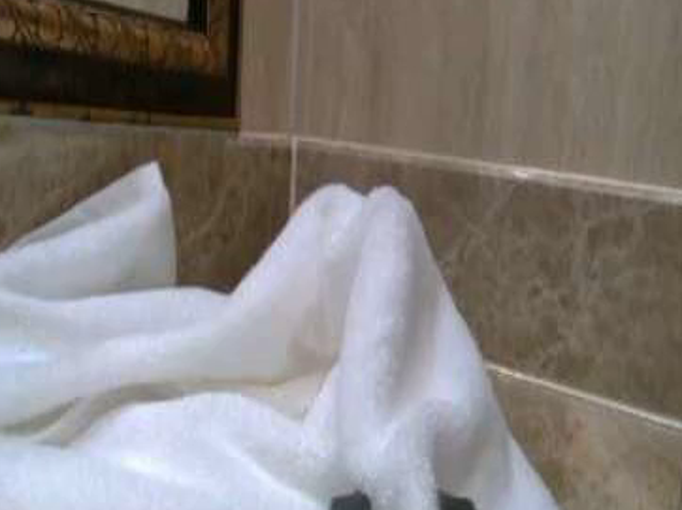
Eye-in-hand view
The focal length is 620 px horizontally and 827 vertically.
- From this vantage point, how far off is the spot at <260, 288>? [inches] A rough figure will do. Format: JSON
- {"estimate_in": 10}
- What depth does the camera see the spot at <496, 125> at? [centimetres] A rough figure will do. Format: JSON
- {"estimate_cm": 43}
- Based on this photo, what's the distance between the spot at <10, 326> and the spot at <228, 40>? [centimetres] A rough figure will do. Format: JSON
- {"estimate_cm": 23}
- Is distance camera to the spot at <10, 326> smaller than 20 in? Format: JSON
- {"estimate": true}
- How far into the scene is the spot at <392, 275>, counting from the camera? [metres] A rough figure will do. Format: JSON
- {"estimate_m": 0.21}
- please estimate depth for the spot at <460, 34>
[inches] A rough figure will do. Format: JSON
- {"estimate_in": 18}
